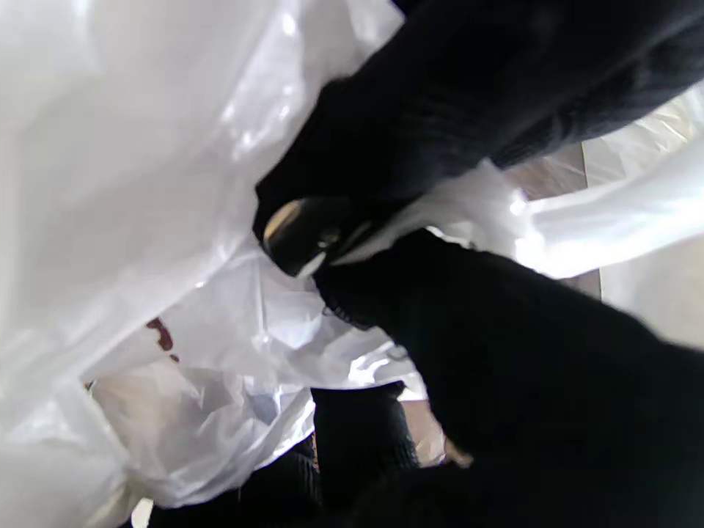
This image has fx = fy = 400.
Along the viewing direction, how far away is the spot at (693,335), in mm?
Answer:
591
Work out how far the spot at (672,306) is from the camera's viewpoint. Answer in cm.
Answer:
61.7
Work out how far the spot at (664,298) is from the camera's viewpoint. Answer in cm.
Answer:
62.5
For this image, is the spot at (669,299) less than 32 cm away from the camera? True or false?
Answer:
false
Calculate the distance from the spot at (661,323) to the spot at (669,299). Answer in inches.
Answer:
1.7
